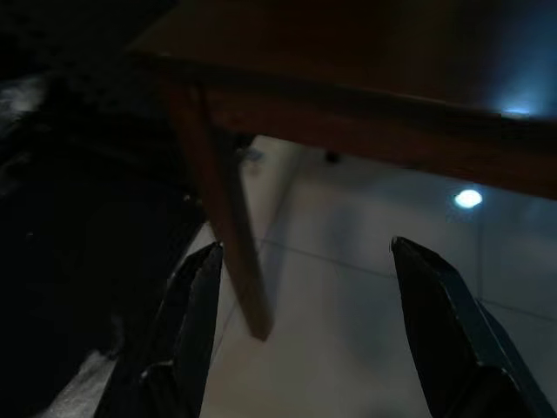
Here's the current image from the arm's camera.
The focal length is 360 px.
**From the point at [269, 221], how far is the point at [206, 55] in millimetres? Digits only.**
747

**Quick one: the point at [15, 162] or the point at [538, 232], which is farther out from the camera?**
point at [15, 162]

**Which sits in front relative to the camera, the point at [269, 221] or the point at [151, 389]?**
point at [151, 389]

**Give the depth of the point at [192, 324] relative to the camera. Give it in millimetres. Digits only.**
80

**Compare the depth of the point at [479, 238] and the point at [206, 55]. Which is farther?**
point at [479, 238]

**what's the real distance the point at [479, 238] to the point at [192, 324]
Give it in millimetres. Digits only.**
1008

